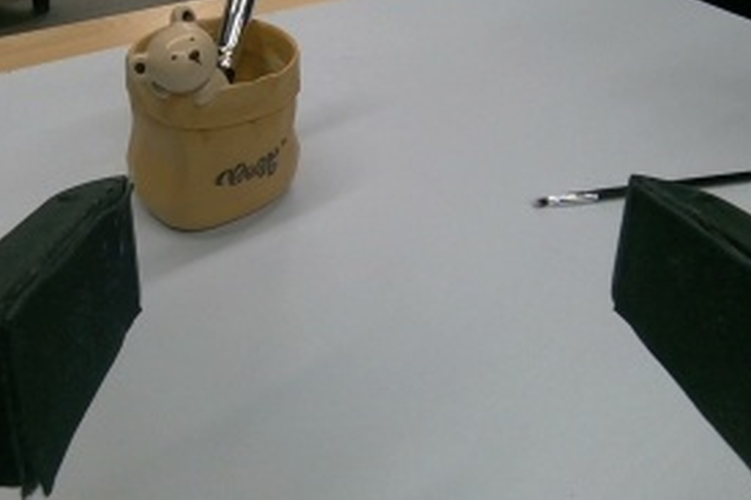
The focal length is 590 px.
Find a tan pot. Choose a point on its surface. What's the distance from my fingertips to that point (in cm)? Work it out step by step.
Where the fingertips would meet: pixel (365, 211), depth: about 11.4 cm
Tan pot: pixel (211, 151), depth: about 26.0 cm
Forward = object depth - fingertip depth = 26.0 - 11.4 = 14.6 cm
Right of the fingertips: about -5.5 cm
Down from the fingertips: about -1.6 cm
Distance = sqrt(forward^2 + right^2 + down^2) = sqrt(14.6^2 + (-5.5)^2 + (-1.6)^2) = 15.7 cm
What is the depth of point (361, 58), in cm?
43.6
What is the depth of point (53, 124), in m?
0.35
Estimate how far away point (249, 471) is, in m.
0.20
